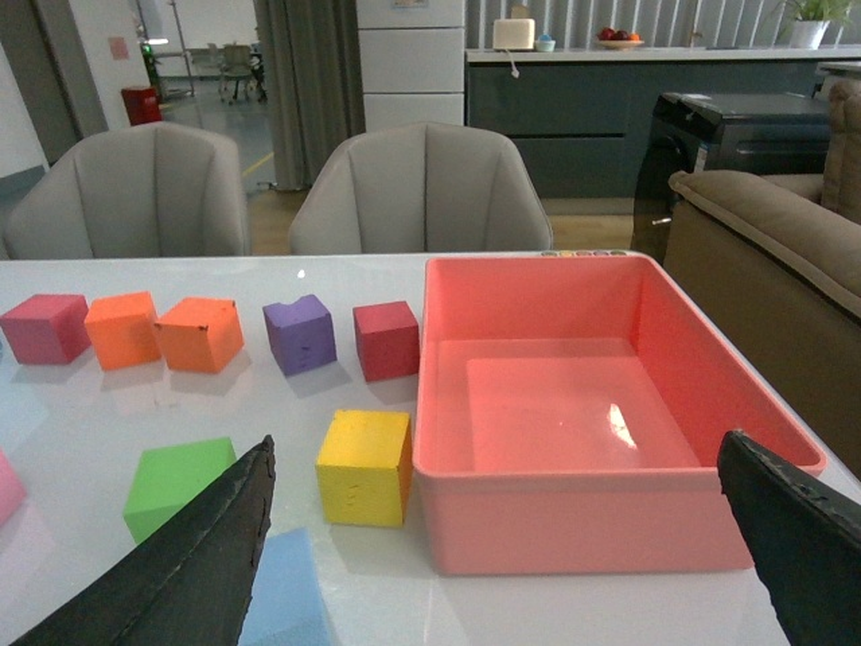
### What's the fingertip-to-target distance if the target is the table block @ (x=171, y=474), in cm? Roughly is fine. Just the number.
33

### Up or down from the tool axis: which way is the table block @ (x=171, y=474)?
down

